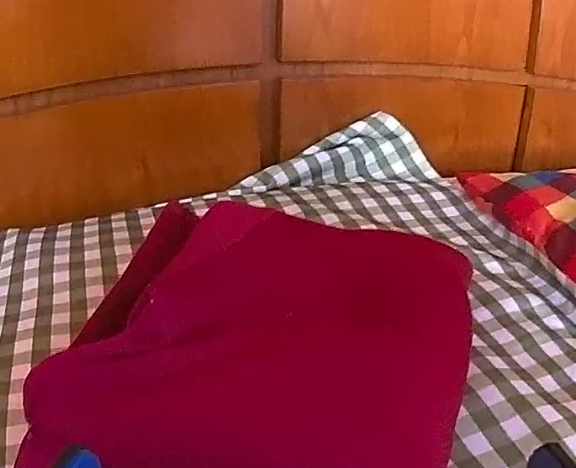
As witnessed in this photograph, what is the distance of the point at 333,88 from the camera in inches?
26.18

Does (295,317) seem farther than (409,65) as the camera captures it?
No

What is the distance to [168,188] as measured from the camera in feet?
2.095

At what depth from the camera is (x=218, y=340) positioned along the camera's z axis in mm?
259

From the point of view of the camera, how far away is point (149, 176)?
24.55 inches

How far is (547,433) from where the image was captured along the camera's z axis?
0.986 ft

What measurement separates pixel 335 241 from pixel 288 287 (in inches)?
2.89

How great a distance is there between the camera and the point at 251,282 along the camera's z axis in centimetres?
30.1

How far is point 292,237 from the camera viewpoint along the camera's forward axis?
364mm

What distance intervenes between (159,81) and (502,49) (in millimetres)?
507

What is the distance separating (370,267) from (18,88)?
45.0cm

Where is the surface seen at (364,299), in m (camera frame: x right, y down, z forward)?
(0.045, 0.038, 0.303)

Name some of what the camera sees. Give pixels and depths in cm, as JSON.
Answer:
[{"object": "garment", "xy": [278, 383], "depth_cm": 23.7}]

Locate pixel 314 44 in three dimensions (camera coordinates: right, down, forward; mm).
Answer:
(31, -241, 631)

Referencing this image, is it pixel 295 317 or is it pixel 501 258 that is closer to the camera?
pixel 295 317

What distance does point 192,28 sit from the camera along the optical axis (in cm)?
57.1

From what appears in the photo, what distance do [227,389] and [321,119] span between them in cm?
50.5

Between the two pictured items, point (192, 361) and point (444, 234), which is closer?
point (192, 361)
